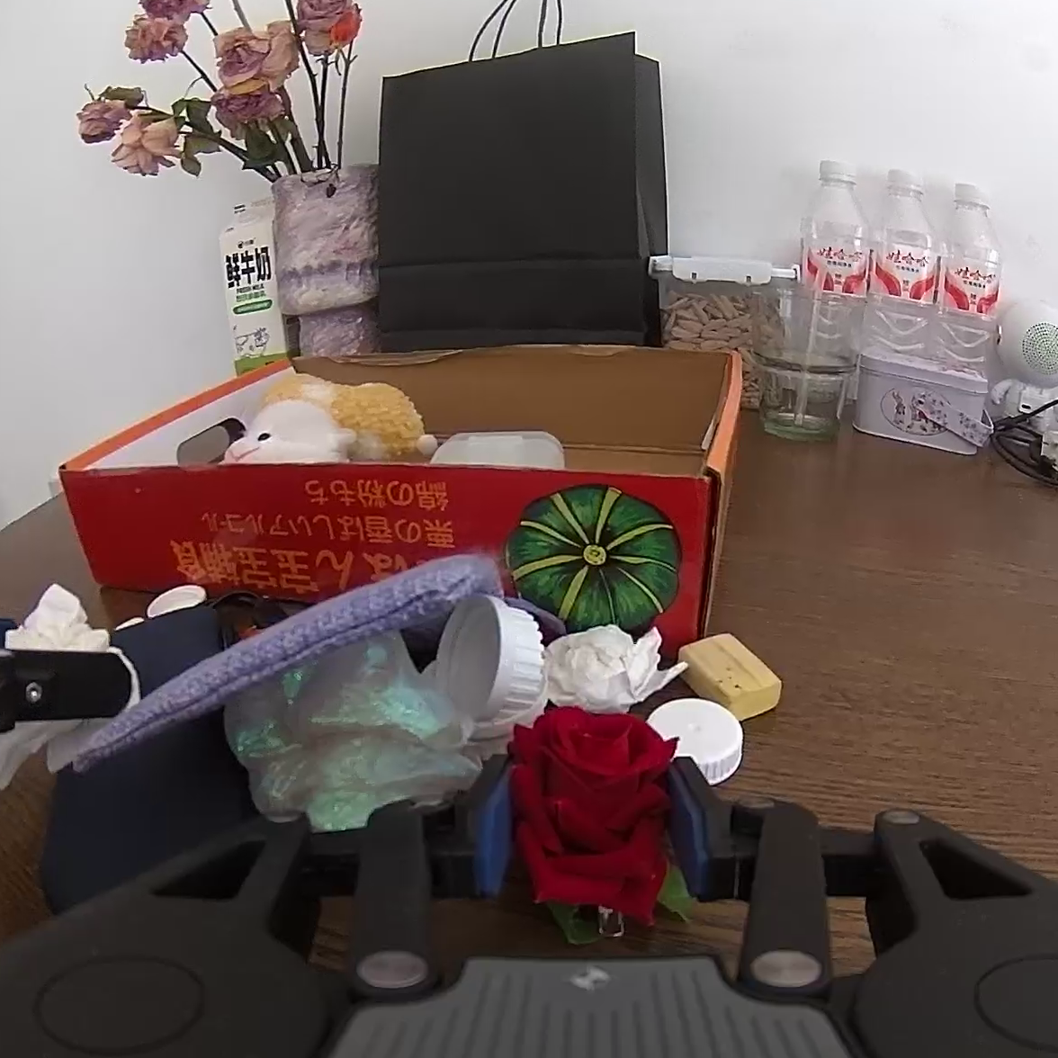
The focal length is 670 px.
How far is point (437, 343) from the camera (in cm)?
56.8
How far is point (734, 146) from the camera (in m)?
0.499
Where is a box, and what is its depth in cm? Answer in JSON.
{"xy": [643, 425], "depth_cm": 42.1}
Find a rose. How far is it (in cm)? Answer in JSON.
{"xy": [588, 791], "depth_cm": 12.0}
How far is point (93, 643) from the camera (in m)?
0.161
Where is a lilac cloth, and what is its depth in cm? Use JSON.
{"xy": [418, 596], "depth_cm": 11.3}
